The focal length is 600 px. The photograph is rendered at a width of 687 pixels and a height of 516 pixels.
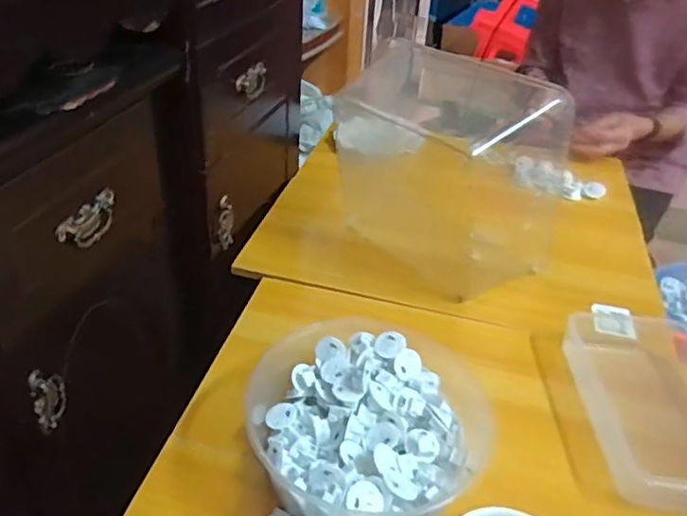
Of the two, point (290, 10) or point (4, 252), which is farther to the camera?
point (290, 10)

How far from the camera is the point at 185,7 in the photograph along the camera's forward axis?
650mm

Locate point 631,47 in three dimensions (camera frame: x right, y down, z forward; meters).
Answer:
(0.585, -0.434, 1.283)

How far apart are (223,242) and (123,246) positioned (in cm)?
21.8

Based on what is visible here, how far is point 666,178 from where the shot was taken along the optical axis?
1.357m

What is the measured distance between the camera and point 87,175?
592 mm

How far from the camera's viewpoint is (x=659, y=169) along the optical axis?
4.428 ft

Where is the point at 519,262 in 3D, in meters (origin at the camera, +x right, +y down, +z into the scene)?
(0.246, 0.004, 0.897)

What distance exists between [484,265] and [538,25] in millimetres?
780

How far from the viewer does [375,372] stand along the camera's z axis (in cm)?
65.8

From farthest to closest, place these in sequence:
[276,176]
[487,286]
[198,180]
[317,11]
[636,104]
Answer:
[317,11] → [636,104] → [276,176] → [487,286] → [198,180]

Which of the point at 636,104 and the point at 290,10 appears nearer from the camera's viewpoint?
the point at 290,10

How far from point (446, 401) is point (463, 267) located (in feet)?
0.958

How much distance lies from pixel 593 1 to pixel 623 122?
0.972 feet

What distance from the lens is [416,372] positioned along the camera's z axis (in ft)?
2.161

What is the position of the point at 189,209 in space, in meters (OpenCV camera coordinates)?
(-0.217, -0.068, 0.821)

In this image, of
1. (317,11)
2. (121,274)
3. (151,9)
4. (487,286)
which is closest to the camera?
(151,9)

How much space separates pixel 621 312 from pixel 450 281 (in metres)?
0.220

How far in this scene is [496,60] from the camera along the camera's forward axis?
245.3 cm

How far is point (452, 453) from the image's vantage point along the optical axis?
58.9 cm

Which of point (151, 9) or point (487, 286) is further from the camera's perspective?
point (487, 286)

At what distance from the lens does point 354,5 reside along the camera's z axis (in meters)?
1.721

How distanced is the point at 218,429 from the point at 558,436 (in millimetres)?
369
